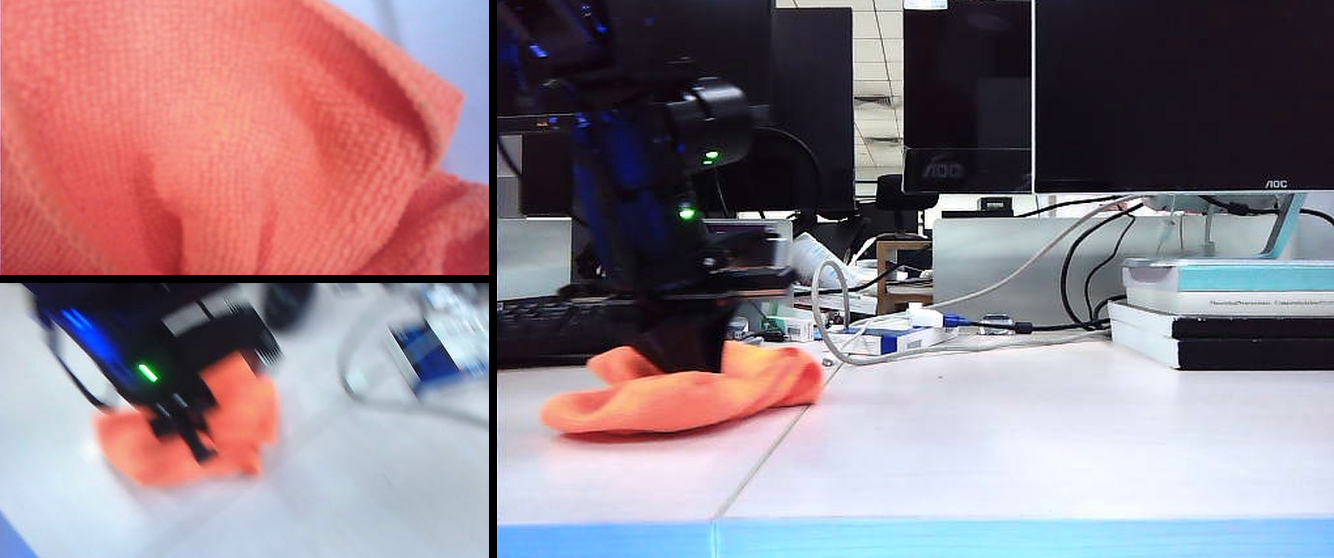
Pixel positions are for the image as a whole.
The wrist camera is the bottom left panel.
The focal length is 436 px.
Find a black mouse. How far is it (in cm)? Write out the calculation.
Position in the image: (287, 297)
Opposite edges: (262, 299), (311, 303)
Apparent size = √((311 − 262)² + (303 − 299)²) = 49 px
Physical size ≈ 5.9 cm
Depth = focal length × physical size ÷ apparent size = 436 × 5.9 ÷ 49 = 52.5 cm
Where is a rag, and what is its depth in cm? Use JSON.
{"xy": [243, 414], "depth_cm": 39.9}
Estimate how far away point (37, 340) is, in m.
0.49
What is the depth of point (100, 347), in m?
0.26
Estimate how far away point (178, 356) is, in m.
0.29
